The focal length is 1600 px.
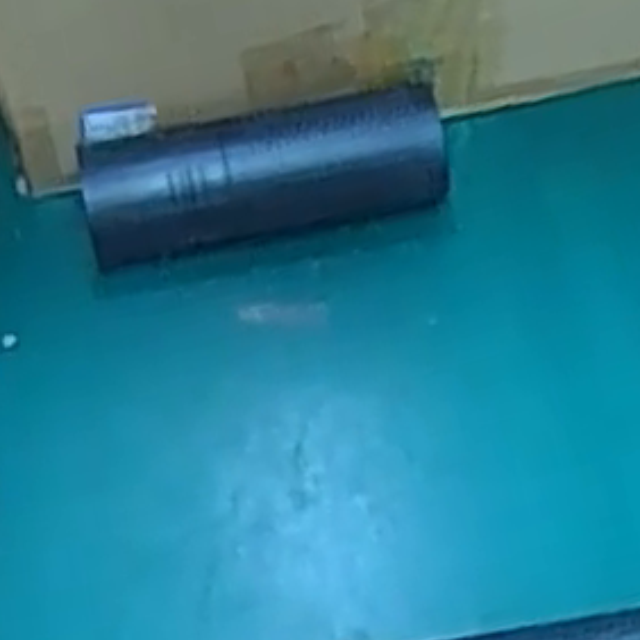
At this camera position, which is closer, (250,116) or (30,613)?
(30,613)

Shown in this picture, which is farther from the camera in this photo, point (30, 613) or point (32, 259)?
point (32, 259)

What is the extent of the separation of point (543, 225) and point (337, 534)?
17.3 centimetres

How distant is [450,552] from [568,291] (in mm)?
131

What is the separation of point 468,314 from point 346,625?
0.495 ft

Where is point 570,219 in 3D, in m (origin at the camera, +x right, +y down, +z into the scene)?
(0.112, -0.046, 0.723)

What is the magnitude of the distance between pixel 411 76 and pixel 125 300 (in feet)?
0.54

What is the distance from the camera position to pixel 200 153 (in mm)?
708

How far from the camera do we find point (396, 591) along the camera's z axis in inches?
25.32

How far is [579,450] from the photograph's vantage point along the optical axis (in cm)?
66.2

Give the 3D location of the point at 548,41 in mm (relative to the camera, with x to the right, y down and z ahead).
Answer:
(105, -128, 731)

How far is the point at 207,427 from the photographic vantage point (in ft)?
2.23

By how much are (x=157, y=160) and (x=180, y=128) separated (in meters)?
0.02

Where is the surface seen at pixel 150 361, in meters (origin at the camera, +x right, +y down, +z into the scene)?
(-0.074, 0.018, 0.701)

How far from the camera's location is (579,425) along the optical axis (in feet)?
2.19

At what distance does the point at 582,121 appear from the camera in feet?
2.49

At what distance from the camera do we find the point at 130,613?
2.101ft

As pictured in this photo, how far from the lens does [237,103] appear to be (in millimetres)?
721

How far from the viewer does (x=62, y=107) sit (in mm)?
708

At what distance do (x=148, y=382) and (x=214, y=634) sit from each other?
11.6 cm

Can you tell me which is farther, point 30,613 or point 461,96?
point 461,96
